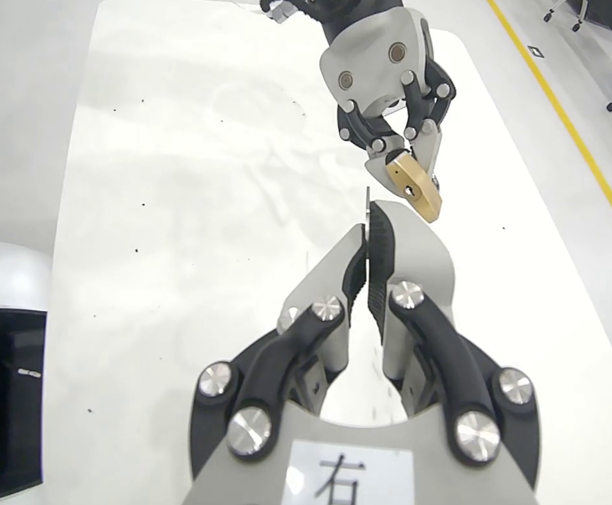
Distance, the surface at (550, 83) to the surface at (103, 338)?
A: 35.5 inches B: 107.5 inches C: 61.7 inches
B: 107.5 inches
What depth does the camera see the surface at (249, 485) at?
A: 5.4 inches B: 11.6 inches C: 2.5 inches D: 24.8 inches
C: 2.5 inches
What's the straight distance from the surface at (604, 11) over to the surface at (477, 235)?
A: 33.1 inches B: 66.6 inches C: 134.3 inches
C: 134.3 inches
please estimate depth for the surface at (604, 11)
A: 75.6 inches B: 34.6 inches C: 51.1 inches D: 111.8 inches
A: 75.6 inches
